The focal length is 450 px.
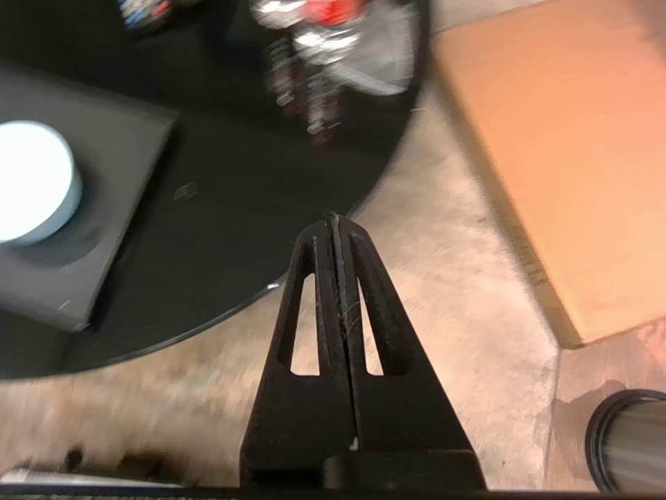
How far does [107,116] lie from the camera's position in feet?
1.581

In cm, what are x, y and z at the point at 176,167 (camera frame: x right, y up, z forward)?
(-17.2, 8.9, 47.6)

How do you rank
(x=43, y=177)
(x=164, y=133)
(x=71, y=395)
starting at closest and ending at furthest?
(x=43, y=177) < (x=164, y=133) < (x=71, y=395)

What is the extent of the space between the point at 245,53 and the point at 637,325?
0.807 metres

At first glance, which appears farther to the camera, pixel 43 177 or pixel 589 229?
pixel 589 229

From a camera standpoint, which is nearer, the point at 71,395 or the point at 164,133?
the point at 164,133

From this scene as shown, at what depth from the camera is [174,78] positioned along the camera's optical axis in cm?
51.5

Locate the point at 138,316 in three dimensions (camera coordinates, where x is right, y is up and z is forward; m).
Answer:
(-0.191, -0.065, 0.422)

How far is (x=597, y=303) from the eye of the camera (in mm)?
838

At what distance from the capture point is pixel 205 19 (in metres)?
0.545

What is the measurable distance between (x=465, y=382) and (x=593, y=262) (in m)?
0.321

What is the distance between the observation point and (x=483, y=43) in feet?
3.299

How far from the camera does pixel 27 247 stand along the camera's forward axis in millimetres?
427

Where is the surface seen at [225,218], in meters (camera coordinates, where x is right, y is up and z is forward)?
(-0.114, 0.033, 0.461)

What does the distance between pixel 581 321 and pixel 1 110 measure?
93.1 cm

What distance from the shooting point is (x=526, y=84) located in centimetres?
97.4

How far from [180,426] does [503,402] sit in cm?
59.6

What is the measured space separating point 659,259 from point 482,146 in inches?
14.88

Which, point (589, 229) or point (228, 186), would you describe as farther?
point (589, 229)

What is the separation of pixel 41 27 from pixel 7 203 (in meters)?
0.267

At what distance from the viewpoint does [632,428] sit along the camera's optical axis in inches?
30.80

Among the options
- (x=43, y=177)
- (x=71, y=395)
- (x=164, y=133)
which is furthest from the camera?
(x=71, y=395)

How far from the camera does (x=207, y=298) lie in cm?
43.3
